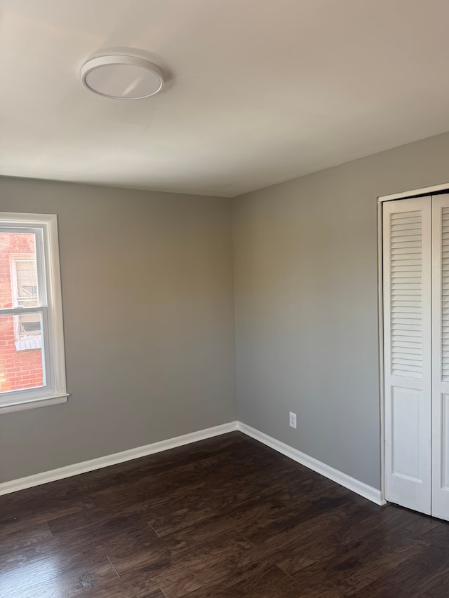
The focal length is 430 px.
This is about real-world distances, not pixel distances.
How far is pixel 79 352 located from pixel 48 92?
2180 mm

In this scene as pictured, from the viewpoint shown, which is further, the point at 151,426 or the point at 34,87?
the point at 151,426

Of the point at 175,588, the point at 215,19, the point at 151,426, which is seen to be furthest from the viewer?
the point at 151,426

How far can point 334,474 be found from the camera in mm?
3197

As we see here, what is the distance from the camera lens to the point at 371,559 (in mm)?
2332

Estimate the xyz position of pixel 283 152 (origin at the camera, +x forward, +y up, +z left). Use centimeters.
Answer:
(264, 91, -37)

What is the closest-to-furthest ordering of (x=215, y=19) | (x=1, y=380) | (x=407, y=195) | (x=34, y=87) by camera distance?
1. (x=215, y=19)
2. (x=34, y=87)
3. (x=407, y=195)
4. (x=1, y=380)

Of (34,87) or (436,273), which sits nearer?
(34,87)

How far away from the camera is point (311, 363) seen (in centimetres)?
335

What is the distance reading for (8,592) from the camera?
217cm

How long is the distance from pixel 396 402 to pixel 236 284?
190cm

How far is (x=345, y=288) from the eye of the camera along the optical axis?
3023mm

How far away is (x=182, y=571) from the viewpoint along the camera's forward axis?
229cm

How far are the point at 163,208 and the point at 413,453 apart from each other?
8.84 feet

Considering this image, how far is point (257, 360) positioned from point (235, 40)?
9.71ft

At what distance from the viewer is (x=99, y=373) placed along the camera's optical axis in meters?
3.49

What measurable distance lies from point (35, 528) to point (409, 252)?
2927mm

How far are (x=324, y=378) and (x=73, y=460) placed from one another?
2.09 meters

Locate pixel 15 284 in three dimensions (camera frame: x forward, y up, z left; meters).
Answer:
(3.21, 0.11, 1.57)

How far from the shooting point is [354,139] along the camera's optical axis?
2.42 metres

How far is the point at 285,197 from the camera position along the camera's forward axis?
3.49 m

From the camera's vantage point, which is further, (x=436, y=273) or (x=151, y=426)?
(x=151, y=426)

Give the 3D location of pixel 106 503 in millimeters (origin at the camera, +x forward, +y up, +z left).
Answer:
(2984, -1433, 822)
